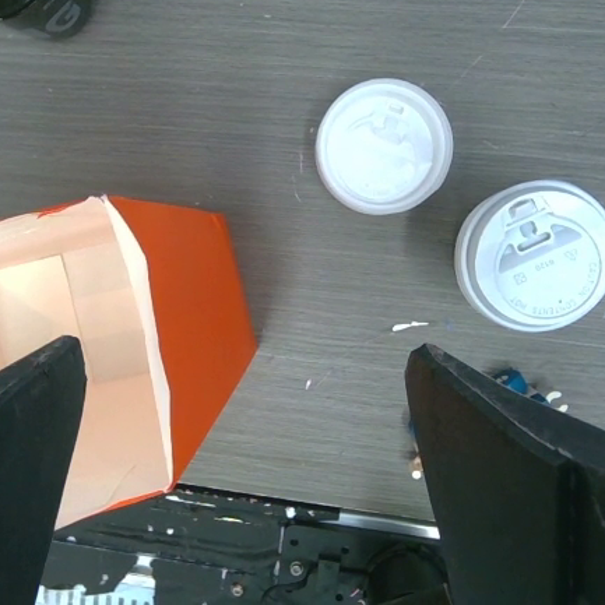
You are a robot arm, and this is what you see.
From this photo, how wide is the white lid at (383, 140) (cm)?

I'd estimate 9.3 cm.

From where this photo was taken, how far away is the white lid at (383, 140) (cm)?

41.7 cm.

